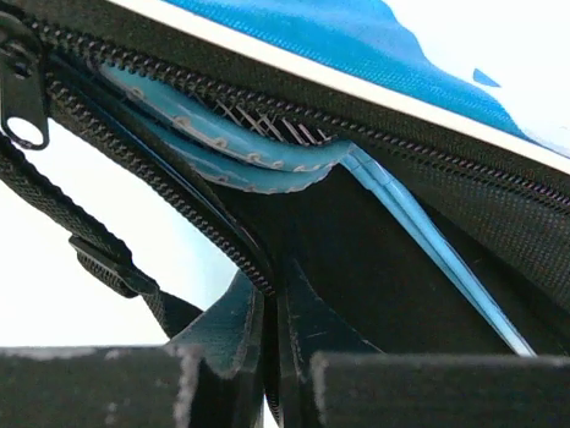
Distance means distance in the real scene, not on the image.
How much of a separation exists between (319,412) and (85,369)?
0.02 m

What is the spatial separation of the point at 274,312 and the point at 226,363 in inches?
1.24

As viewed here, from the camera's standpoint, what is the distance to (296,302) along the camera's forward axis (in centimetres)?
10.2

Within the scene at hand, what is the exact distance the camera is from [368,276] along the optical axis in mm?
165

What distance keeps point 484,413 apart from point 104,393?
1.01 inches

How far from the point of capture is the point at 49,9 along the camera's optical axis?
7.9cm

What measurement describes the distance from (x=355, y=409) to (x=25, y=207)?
0.670 ft

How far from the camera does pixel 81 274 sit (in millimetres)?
205

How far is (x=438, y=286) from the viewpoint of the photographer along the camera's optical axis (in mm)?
169

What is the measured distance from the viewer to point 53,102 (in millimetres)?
88

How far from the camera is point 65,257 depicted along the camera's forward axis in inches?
8.03

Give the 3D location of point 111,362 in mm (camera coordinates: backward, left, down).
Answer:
(-34, 12, 11)

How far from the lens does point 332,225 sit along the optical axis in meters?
0.16

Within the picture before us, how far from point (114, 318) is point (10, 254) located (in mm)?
51

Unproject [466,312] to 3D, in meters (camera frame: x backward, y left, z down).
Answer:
(-0.170, -0.064, 0.035)

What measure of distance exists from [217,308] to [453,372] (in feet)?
0.23

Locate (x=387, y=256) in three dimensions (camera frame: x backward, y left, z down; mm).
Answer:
(-166, -35, 15)

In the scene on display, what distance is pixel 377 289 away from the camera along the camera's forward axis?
165mm
